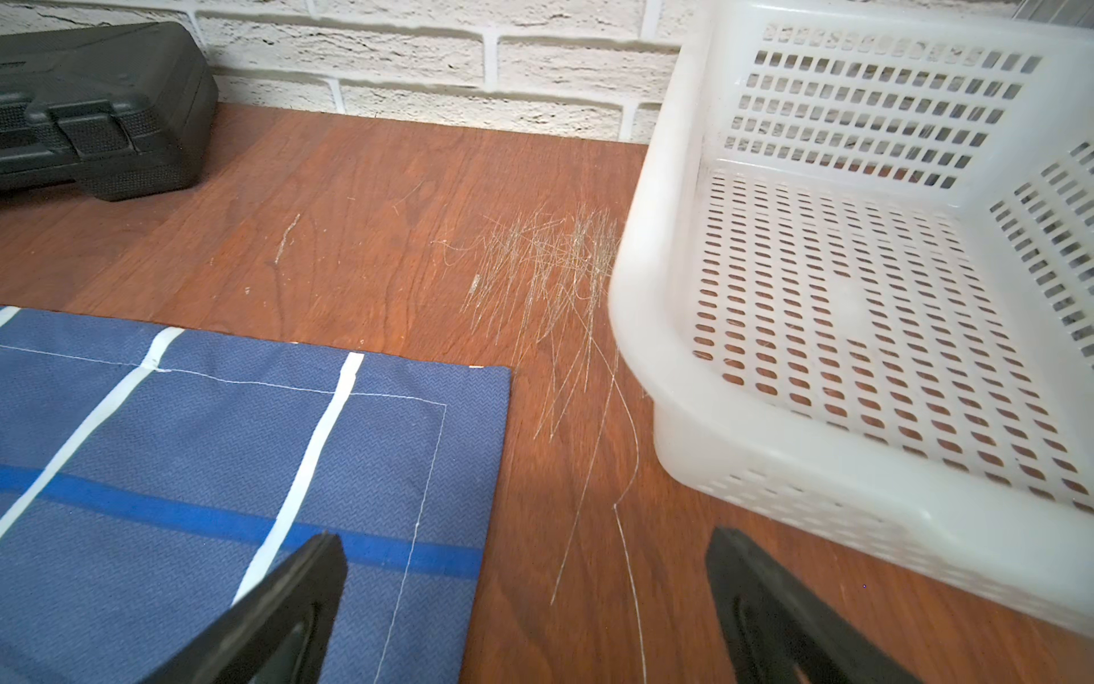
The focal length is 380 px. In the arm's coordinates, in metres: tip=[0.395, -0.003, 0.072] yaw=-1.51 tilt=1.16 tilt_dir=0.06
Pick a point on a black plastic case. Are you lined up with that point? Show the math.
Black plastic case: at (108, 93)
Going straight down, the gripper lands at: (533, 599)
Error right in the image ≈ -0.286 m
Error up in the image ≈ 0.255 m
Image right, in the arm's axes = (cos(yaw), sin(yaw)) = (cos(-1.51), sin(-1.51)) = (0.061, -0.998)
Image up, in the arm's axes = (-sin(yaw), cos(yaw)) = (0.998, 0.061)
Move = error right · image right + error up · image up = -0.286 · (0.061, -0.998) + 0.255 · (0.998, 0.061) = (0.237, 0.301) m
Target = tip + move = (0.395, -0.003) + (0.237, 0.301) = (0.632, 0.298) m
Distance to move = √(0.237² + 0.301²) = 0.383 m
Lined up (within 0.02 m)? 0.383 ≥ 0.02, so no
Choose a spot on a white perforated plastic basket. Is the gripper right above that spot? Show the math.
White perforated plastic basket: at (852, 300)
Going straight down, the gripper lands at: (533, 599)
Error right in the image ≈ 0.193 m
Error up in the image ≈ 0.147 m
Image right, in the arm's axes = (cos(yaw), sin(yaw)) = (cos(-1.51), sin(-1.51)) = (0.061, -0.998)
Image up, in the arm's axes = (-sin(yaw), cos(yaw)) = (0.998, 0.061)
Move = error right · image right + error up · image up = 0.193 · (0.061, -0.998) + 0.147 · (0.998, 0.061) = (0.158, -0.184) m
Target = tip + move = (0.395, -0.003) + (0.158, -0.184) = (0.553, -0.187) m
Distance to move = √(0.158² + (-0.184)²) = 0.243 m
Lined up (within 0.02 m)? 0.243 ≥ 0.02, so no
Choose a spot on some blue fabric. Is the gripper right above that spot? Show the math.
Blue fabric: at (127, 552)
Going straight down, the gripper lands at: (533, 599)
Error right in the image ≈ -0.160 m
Error up in the image ≈ 0.013 m
Image right, in the arm's axes = (cos(yaw), sin(yaw)) = (cos(-1.51), sin(-1.51)) = (0.061, -0.998)
Image up, in the arm's axes = (-sin(yaw), cos(yaw)) = (0.998, 0.061)
Move = error right · image right + error up · image up = -0.160 · (0.061, -0.998) + 0.013 · (0.998, 0.061) = (0.003, 0.160) m
Target = tip + move = (0.395, -0.003) + (0.003, 0.160) = (0.398, 0.157) m
Distance to move = √(0.003² + 0.160²) = 0.160 m
Lined up (within 0.02 m)? 0.160 ≥ 0.02, so no
